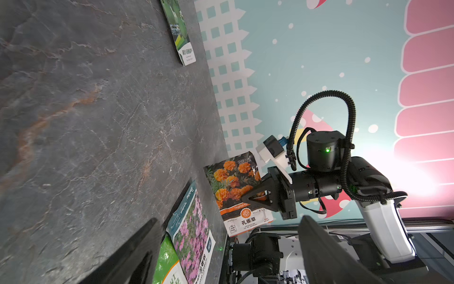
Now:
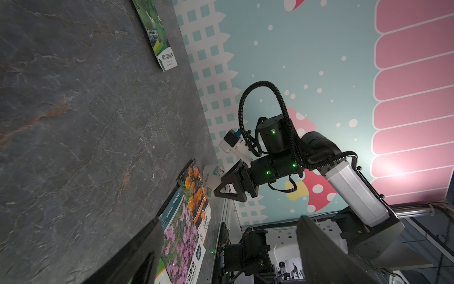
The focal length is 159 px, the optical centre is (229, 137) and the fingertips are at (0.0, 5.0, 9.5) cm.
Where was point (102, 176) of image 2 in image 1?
[126, 166]
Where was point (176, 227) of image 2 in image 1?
[190, 222]
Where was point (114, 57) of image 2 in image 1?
[140, 49]
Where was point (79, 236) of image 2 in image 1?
[104, 222]
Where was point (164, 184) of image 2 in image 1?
[180, 178]
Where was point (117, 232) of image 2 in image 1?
[137, 221]
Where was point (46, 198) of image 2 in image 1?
[77, 183]
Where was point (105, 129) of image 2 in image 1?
[130, 120]
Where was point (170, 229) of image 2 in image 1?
[184, 225]
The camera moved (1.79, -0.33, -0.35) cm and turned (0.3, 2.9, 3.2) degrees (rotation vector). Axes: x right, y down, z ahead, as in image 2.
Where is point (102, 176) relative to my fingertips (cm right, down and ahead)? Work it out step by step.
In image 1: (126, 166)
Lens distortion: small
With the camera's turn undone = (126, 166) rotated by (-0.3, -2.9, -3.2) degrees = (116, 174)
Shift in x = 116 - 102 = 14 px
Pixels from centre = 116 - 229 = -113 px
Depth = (focal length * move right - pixels from centre * move ahead) / shift = (159 * 1.79 - (-113) * (-0.35)) / 14 = (284.61 - 39.55) / 14 = 245.06 / 14 = 17.5 cm
Right of the camera: about -13.9 cm
Down from the camera: about 4.1 cm
Offset = (right, down, depth) - fingertips = (-13.9, 4.1, 17.5) - (0.0, 5.0, 9.5) = (-13.9, -0.9, 8.0) cm
Would the fingertips close on that exact spot? no
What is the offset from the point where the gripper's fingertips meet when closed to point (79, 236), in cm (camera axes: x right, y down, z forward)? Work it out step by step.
In image 1: (104, 222)
Lens distortion: small
With the camera's turn undone = (104, 222) rotated by (-0.3, -2.9, -3.2) degrees = (95, 234)
Shift in x = 95 - 79 = 16 px
Pixels from centre = 95 - 229 = -134 px
Depth = (focal length * move right - pixels from centre * move ahead) / shift = (159 * 1.79 - (-134) * (-0.35)) / 16 = (284.61 - 46.9) / 16 = 237.71 / 16 = 14.9 cm
Right of the camera: about -14.1 cm
Down from the camera: about 8.7 cm
Offset = (right, down, depth) - fingertips = (-14.1, 8.7, 14.9) - (0.0, 5.0, 9.5) = (-14.1, 3.7, 5.4) cm
Would the fingertips close on that exact spot? no
